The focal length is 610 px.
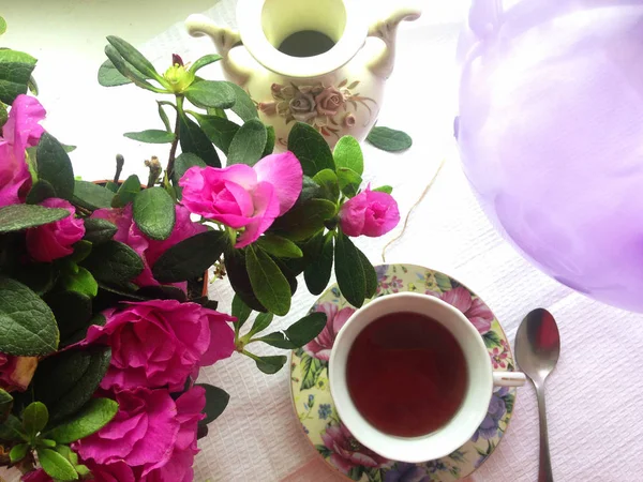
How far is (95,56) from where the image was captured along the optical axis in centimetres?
69

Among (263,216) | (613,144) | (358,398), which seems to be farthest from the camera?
(358,398)

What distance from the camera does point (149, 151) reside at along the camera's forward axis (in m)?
0.66

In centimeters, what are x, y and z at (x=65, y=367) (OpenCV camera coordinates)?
(-13, 7, 32)

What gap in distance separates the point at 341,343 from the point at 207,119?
25 centimetres

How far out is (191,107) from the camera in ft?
2.28

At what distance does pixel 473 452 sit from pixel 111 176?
46 cm

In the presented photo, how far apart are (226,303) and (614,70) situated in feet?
1.34

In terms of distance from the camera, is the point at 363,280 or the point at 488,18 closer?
the point at 363,280

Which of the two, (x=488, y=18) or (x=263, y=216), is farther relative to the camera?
(x=488, y=18)

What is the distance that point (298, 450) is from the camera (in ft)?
1.94

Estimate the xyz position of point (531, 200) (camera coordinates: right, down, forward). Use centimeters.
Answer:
(17, -3, 49)

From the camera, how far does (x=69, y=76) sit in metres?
0.68

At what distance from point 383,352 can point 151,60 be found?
404 mm

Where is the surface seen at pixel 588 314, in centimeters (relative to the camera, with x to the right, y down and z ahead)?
(28, 8, 63)

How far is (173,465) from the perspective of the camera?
1.07 feet

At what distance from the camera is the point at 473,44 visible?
0.54 meters

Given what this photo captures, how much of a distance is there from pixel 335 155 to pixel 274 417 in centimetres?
30

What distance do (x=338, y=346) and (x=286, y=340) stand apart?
0.08 meters

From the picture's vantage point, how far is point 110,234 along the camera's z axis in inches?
12.7

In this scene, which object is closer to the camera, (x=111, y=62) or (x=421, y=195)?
(x=111, y=62)

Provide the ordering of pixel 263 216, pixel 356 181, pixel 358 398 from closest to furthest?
pixel 263 216, pixel 356 181, pixel 358 398

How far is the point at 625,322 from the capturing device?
63 centimetres
